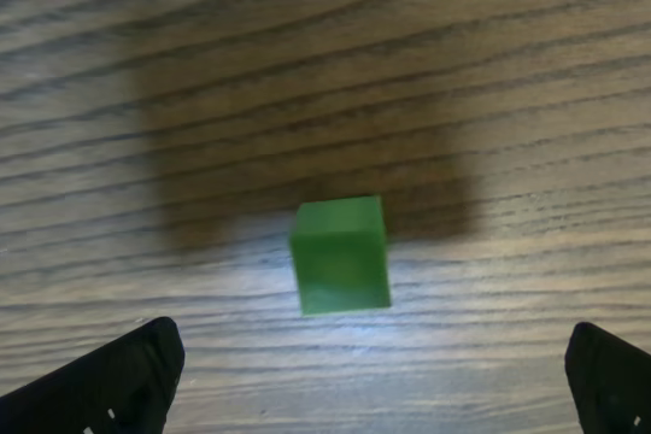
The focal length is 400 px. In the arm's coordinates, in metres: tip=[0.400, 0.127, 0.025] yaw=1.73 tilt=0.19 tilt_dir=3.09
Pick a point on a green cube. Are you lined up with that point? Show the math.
Green cube: pixel (339, 256)
Spot straight below the gripper: (371, 309)
Offset right in the picture ≈ -0.009 m
Offset up in the picture ≈ 0.017 m
Picture right, in the arm's axes = (cos(yaw), sin(yaw)) = (cos(1.73), sin(1.73)) = (-0.159, 0.987)
Picture up, in the arm's axes = (-sin(yaw), cos(yaw)) = (-0.987, -0.159)
Move = offset right × picture right + offset up × picture up = -0.009 × (-0.159, 0.987) + 0.017 × (-0.987, -0.159) = (-0.015, -0.012) m
Goal = tip + move = (0.400, 0.127) + (-0.015, -0.012) = (0.385, 0.115) m
Length of the move = √((-0.015)² + (-0.012)²) = 0.019 m
Lined up (within 0.02 m)? 0.019 < 0.02, so yes
